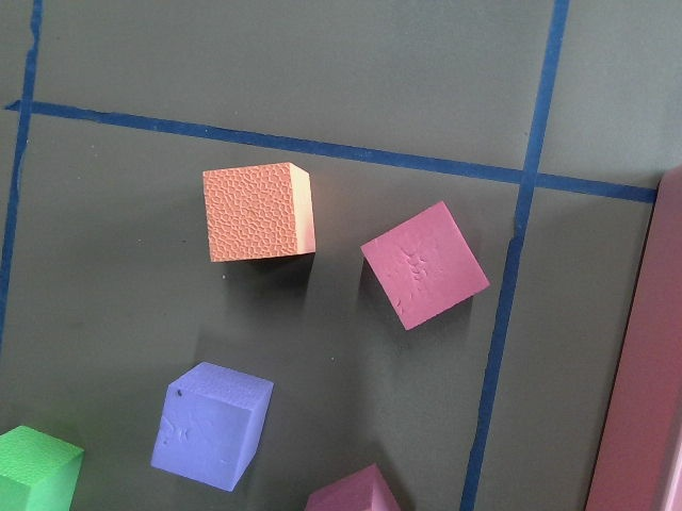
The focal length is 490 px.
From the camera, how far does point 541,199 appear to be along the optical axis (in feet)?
1.163

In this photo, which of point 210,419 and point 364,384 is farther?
point 364,384

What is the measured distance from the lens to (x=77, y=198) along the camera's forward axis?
0.398m

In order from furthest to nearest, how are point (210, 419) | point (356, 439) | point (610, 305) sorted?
1. point (356, 439)
2. point (610, 305)
3. point (210, 419)

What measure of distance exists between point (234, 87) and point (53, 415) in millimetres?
308

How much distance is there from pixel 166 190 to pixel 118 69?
10.3 centimetres

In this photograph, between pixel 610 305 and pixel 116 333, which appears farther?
pixel 116 333

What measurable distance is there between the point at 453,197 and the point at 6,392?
40.1 centimetres

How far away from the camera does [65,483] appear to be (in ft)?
1.295

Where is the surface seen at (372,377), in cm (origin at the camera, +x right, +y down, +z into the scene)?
(2.3, 9.4, 37.6)

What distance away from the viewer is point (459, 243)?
306mm

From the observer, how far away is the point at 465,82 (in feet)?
1.173

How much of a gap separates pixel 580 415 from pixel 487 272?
0.408 ft

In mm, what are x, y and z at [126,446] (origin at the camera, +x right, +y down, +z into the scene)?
(-177, 158, 403)

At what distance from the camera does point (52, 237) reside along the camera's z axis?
1.320 ft

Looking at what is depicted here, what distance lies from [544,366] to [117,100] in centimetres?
38.5

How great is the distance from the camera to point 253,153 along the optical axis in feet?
1.244

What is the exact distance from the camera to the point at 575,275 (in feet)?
1.162

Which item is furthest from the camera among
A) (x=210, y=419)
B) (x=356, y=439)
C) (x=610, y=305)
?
(x=356, y=439)

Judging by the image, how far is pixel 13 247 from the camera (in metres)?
0.407

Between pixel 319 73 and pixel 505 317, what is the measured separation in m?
0.228

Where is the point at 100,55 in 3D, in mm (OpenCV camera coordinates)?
(-192, -158, 391)
